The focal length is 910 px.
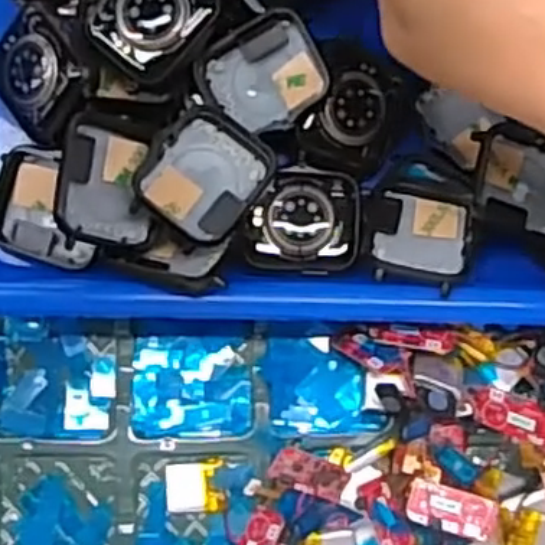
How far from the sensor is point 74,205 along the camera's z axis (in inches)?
11.63

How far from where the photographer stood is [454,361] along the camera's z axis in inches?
12.58

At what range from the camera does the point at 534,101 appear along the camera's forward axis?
0.757 ft

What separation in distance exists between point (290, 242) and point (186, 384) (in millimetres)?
64

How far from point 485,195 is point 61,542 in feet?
0.627

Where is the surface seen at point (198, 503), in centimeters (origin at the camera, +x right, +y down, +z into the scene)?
(-2.6, 8.2, 31.9)

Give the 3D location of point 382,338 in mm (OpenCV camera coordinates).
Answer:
(38, 23, 312)

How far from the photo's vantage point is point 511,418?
31.0 centimetres

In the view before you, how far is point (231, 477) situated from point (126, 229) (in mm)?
96

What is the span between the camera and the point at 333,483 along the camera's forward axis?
0.313 m

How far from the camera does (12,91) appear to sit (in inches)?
12.40

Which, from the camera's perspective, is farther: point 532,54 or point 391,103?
point 391,103

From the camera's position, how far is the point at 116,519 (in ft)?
1.048

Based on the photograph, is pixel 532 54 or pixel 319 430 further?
pixel 319 430

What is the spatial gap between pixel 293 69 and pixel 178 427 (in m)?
0.131

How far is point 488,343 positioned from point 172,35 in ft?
0.496

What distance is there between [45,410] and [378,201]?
0.460ft

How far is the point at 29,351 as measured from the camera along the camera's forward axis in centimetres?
33.2

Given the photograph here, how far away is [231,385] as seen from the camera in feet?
1.076

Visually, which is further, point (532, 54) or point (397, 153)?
point (397, 153)

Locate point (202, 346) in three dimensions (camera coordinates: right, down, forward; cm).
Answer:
(-2.6, 2.7, 33.2)
